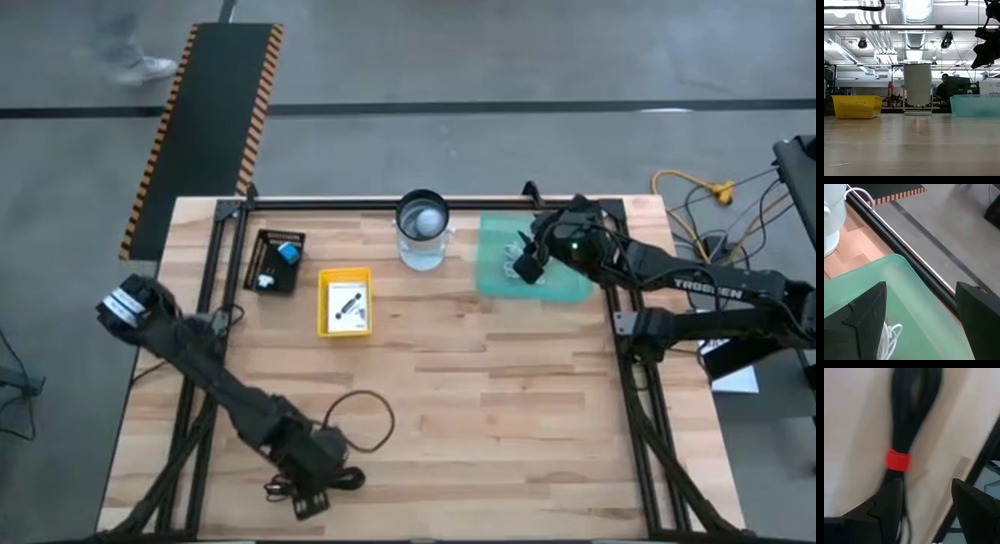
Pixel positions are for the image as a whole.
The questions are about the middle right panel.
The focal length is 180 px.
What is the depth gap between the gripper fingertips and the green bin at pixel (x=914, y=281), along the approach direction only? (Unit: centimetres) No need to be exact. 14 centimetres.
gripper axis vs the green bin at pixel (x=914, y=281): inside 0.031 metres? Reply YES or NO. NO.
